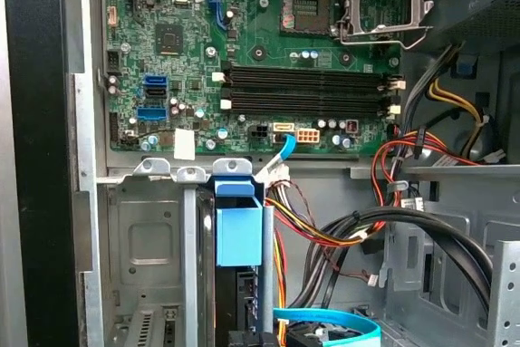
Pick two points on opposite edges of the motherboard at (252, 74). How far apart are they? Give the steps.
Real span ≈ 23.9 cm
Opposite edges: (105, 74), (397, 74)
Span in pixels = 397 − 105 = 292 px
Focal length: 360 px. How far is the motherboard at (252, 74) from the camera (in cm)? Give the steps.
Depth = focal length × real span / span in pixels = 360 × 23.9 / 292 = 29.5 cm
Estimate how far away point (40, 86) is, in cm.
12.7
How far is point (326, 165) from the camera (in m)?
0.322
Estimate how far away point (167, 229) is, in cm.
31.4
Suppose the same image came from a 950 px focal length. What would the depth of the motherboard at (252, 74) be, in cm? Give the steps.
Depth = focal length × real span / span in pixels = 950 × 23.9 / 292 = 77.8 cm
